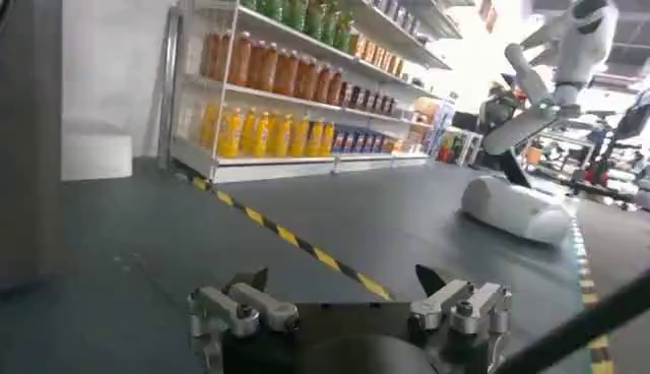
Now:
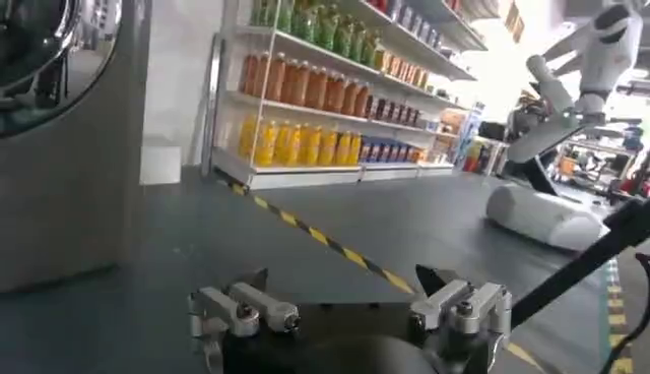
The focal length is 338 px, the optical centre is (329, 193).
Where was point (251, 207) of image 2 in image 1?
[213, 204]
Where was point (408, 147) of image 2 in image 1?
[383, 137]
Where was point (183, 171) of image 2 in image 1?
[135, 163]
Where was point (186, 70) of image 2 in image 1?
[137, 49]
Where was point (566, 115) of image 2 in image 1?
[542, 106]
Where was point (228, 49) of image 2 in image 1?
[185, 26]
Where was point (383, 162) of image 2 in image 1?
[357, 152]
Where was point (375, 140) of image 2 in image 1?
[349, 130]
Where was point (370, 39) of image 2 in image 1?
[344, 21]
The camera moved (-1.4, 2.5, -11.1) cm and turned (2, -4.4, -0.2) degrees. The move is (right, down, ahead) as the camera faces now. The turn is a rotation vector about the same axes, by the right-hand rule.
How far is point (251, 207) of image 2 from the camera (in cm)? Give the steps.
Same point in image 1: (213, 204)
Lens distortion: small
Without the rotation = (213, 204) rotated by (-2, 4.4, 0.2) degrees = (241, 215)
Disparity in x = 241 - 251 = -10 px
Pixels from centre = 241 - 329 = -88 px
Depth = (focal length × move right - pixels from centre × move ahead) / disparity = (338 × (-1.4) - (-88) × (-11.1)) / (-10) = (-473.2 - 976.8) / (-10) = -1450 / (-10) = 145.0 cm
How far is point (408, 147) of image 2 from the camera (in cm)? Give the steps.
Same point in image 1: (383, 137)
Lens distortion: small
Without the rotation = (383, 137) rotated by (-2, 4.4, 0.2) degrees = (410, 149)
Disparity in x = 410 - 408 = 2 px, too small to triangulate
Depth by eye ≈ 303.3 cm
